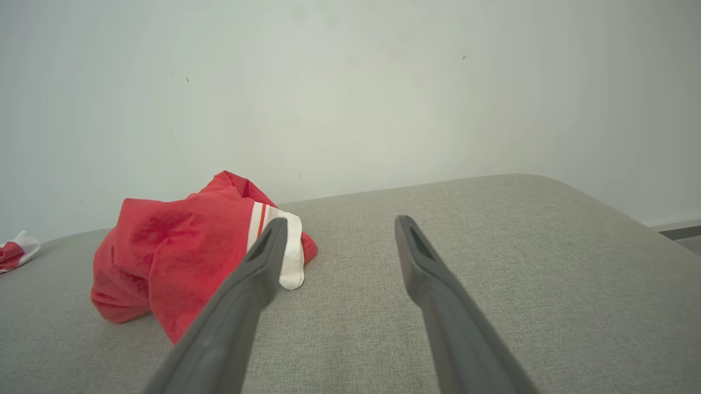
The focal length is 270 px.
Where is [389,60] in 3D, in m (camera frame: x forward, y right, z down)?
(0.545, 0.077, -0.327)

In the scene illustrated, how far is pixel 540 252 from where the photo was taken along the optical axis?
27.6 cm

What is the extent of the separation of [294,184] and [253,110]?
0.618 ft

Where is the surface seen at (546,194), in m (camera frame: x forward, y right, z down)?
(0.399, 0.296, -0.037)

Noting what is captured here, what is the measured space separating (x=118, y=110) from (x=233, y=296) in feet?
2.503

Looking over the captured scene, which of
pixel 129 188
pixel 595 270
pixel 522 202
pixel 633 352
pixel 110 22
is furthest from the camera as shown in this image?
pixel 129 188

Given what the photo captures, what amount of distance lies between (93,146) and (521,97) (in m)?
1.001

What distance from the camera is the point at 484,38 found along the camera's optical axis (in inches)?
20.71

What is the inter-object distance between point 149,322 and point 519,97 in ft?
2.452

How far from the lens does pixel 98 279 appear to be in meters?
0.228

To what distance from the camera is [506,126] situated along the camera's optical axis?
599mm

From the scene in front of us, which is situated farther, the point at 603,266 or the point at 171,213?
the point at 603,266

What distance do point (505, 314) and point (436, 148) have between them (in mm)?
476

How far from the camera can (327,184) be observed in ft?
2.167

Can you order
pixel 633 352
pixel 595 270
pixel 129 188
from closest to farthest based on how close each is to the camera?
pixel 633 352
pixel 595 270
pixel 129 188

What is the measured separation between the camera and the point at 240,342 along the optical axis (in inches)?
2.64

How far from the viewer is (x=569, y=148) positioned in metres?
0.618

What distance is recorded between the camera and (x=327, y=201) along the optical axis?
1.545 ft

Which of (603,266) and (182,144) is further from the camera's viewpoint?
(182,144)

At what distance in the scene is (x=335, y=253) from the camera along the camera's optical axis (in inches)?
12.46

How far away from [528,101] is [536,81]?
4.1 centimetres

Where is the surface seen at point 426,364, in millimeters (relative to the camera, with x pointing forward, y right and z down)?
(195, 55, 108)

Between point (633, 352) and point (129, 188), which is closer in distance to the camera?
point (633, 352)
